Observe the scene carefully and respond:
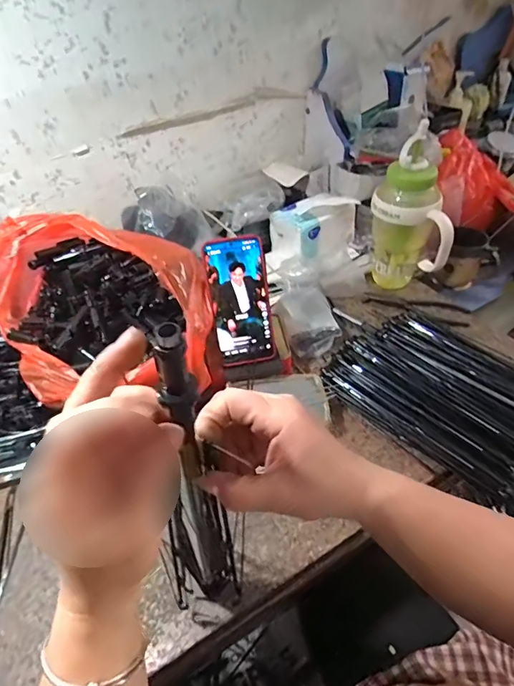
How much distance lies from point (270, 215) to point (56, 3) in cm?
44.1

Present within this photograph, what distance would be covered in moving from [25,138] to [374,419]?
2.212 feet

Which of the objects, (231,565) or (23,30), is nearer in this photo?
(231,565)

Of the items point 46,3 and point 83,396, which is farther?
point 46,3

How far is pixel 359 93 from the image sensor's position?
90.8 cm

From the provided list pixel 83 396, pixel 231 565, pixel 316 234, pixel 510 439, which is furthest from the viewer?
pixel 316 234

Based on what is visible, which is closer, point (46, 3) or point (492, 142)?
point (46, 3)

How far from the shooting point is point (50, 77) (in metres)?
0.629

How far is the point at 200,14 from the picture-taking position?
0.689 metres

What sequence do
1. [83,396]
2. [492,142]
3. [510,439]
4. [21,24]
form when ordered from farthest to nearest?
[492,142] > [21,24] > [510,439] > [83,396]

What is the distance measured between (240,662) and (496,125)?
1.484 meters

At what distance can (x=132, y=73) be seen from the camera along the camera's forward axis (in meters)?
0.688

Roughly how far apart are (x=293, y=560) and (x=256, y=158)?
2.534 feet

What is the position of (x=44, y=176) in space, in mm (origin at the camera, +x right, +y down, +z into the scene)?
(-353, -277, 707)

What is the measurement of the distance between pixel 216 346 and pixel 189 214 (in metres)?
0.292

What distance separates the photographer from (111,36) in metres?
0.644

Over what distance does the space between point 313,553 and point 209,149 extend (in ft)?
2.414

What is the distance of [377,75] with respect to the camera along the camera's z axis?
877mm

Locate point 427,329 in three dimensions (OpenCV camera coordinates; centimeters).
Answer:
(27.0, -2.1, 67.1)

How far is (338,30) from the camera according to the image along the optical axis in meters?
0.845

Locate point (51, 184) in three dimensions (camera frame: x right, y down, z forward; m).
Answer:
(-0.349, -0.269, 0.719)

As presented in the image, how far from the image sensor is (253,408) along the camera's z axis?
0.246 metres

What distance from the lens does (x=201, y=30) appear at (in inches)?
27.70
